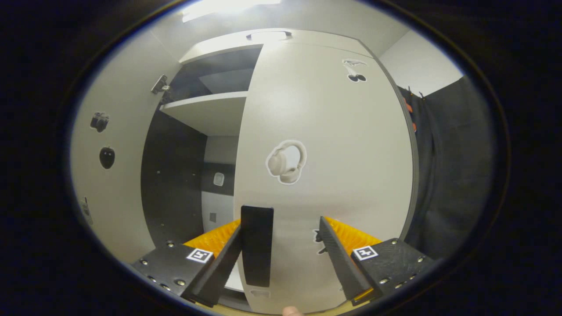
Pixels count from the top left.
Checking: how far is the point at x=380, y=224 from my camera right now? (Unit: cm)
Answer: Its depth is about 13.2 centimeters.
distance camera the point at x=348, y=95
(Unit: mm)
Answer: Approximately 158 millimeters.
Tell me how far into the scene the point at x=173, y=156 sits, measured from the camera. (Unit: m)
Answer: 0.283 meters.
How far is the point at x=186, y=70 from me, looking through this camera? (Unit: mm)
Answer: 235 millimeters from the camera.
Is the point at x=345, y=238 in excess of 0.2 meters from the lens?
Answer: no
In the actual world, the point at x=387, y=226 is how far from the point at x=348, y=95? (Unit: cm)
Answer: It comes to 21.0 centimeters.
